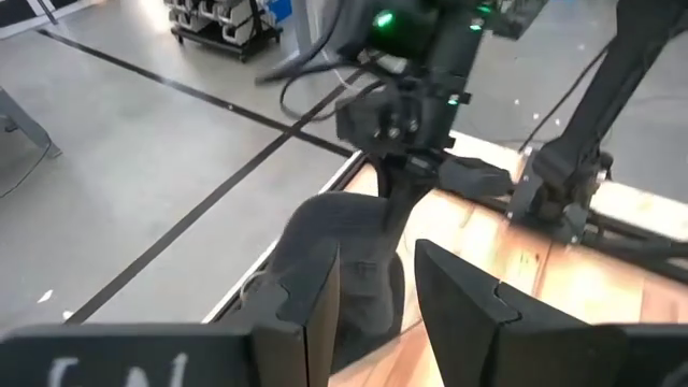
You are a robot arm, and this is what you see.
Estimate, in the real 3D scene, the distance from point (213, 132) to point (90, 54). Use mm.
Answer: 1972
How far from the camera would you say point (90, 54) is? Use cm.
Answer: 324
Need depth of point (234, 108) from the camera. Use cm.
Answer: 253
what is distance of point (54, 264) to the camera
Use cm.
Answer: 171
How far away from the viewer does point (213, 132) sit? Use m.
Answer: 2.35
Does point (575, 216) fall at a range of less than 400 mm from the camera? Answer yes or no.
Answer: no
